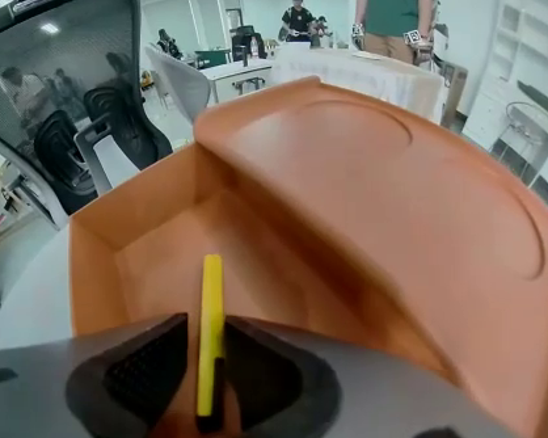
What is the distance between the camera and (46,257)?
114 mm

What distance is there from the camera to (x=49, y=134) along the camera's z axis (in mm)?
246

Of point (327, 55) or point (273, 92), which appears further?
point (327, 55)

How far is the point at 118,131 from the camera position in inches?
14.84

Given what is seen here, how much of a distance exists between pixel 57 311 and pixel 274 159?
204mm

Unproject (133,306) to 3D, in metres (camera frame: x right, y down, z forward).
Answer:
(-0.089, 0.060, 0.101)

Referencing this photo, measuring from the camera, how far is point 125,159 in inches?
16.54

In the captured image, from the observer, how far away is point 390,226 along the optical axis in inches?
3.25

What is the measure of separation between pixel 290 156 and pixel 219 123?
55mm

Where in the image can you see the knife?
(209,328)

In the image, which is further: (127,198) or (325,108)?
(325,108)

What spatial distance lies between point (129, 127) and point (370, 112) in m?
0.573

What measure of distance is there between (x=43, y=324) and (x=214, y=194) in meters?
0.190

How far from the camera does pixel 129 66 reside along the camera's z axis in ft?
1.126

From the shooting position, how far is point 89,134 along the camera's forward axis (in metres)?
0.304

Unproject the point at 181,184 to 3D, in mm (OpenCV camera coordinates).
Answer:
(-67, -27, 134)

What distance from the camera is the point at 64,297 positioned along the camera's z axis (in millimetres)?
97
